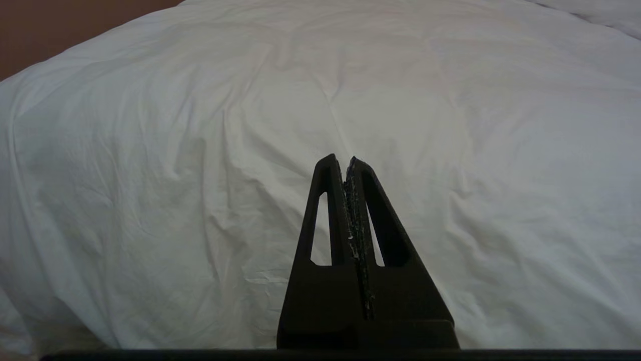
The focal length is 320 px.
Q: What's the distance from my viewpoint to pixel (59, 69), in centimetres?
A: 52 cm or so.
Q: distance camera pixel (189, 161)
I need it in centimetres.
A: Its depth is about 40 cm.
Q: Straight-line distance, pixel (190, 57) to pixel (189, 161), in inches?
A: Estimated: 9 in.
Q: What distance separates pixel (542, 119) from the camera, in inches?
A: About 16 in from the camera.
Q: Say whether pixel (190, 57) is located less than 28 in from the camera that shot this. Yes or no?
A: Yes.
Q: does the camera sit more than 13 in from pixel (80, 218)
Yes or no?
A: Yes.
